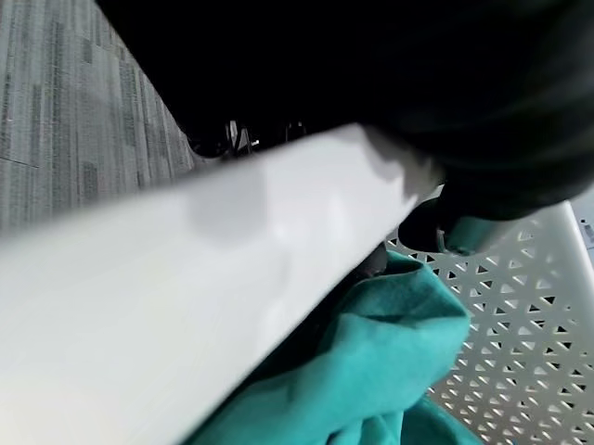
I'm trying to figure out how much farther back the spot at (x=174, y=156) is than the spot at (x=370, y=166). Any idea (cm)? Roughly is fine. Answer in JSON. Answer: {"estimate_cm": 76}
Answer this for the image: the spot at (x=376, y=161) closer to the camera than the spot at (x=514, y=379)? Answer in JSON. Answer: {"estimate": true}
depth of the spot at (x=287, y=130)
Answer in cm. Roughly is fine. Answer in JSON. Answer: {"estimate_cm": 7}
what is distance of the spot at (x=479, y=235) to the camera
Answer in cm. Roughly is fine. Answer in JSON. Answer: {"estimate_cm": 8}
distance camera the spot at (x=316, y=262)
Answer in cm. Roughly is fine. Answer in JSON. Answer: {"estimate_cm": 7}
